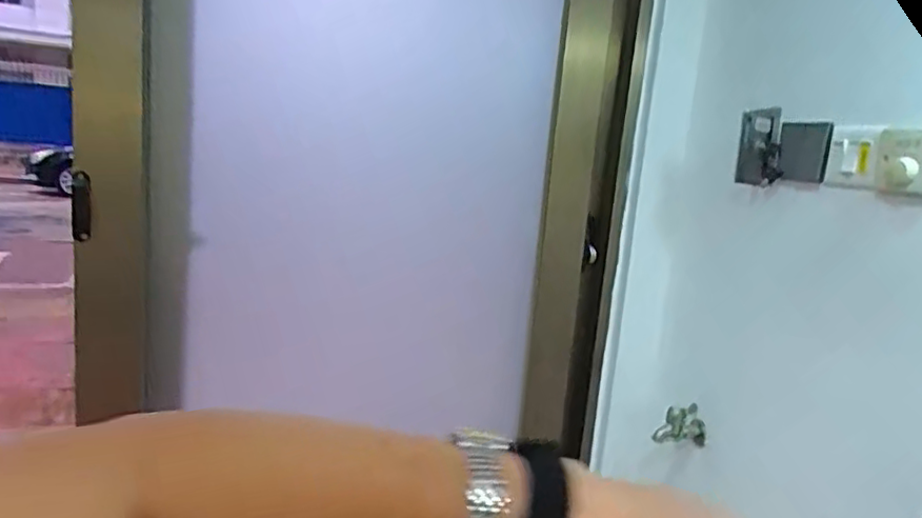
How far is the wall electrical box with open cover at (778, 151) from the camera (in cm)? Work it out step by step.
Edge pixels: (738, 146), (830, 146)
True size ≈ 15.3 cm
Size in the image = 830 - 738 = 92 px
Focal length ≈ 640 px
Depth = focal length * true size / size in the image = 640 * 15.3 / 92 = 106.4 cm
